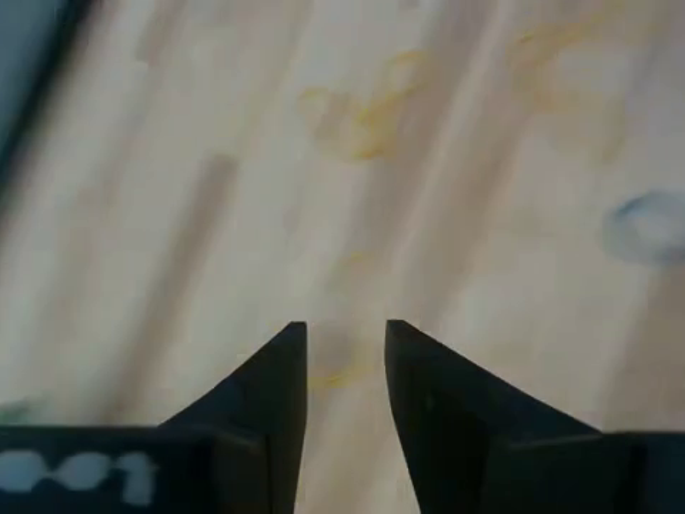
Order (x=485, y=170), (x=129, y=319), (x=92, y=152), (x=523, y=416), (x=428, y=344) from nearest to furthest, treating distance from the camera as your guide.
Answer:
(x=523, y=416) < (x=428, y=344) < (x=485, y=170) < (x=129, y=319) < (x=92, y=152)

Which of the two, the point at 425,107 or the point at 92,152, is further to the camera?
the point at 92,152

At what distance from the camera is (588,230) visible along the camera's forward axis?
264 mm

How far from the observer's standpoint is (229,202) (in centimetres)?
33.6

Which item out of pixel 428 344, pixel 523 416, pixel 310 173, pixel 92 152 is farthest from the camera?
pixel 92 152

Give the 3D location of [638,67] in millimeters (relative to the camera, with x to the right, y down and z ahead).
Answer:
(166, -106, 272)

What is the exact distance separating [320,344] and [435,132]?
0.506 ft

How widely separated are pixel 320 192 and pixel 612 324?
18.7cm

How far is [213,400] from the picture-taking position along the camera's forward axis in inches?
2.66

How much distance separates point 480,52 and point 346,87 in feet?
0.292

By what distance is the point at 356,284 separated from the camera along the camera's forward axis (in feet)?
0.975

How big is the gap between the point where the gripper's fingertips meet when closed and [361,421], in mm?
189

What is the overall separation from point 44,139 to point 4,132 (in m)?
0.037

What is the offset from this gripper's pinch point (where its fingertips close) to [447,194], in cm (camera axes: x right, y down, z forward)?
(6.2, -5.8, 18.1)

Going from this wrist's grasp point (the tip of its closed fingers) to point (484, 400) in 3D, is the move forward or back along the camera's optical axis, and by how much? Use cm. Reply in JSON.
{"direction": "back", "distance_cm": 4.0}

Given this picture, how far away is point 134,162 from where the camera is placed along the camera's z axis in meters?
0.369

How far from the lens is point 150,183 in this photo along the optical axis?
36.1 cm

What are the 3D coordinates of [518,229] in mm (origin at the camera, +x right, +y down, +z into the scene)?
(101, -16, 275)

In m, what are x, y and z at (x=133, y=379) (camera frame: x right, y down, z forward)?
(-0.157, 0.091, 0.334)

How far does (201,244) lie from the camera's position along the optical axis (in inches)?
13.24

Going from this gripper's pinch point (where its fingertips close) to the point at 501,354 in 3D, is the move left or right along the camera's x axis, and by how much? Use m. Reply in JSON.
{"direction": "right", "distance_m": 0.087}

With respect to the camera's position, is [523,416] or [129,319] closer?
[523,416]

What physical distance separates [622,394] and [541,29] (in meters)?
0.216

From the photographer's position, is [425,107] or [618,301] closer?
[618,301]

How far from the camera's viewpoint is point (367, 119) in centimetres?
31.5

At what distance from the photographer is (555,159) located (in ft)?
0.904

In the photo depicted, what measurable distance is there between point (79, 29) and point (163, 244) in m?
0.243
